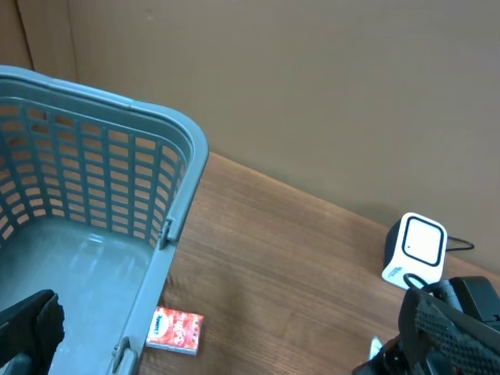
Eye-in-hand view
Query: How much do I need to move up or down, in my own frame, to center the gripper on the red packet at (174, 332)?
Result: I'd say 31.8 centimeters down.
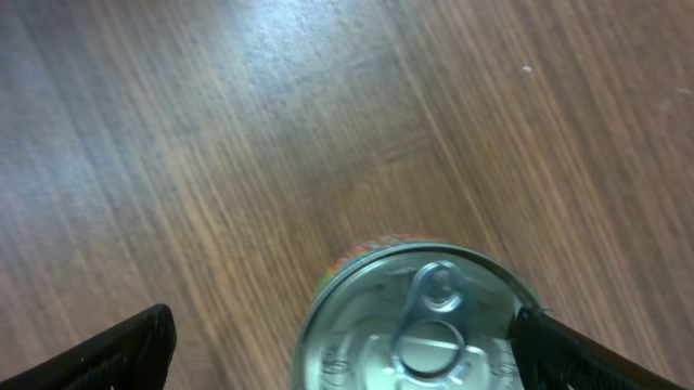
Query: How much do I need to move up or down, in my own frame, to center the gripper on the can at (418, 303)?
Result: I'd say 0.1 centimeters up.
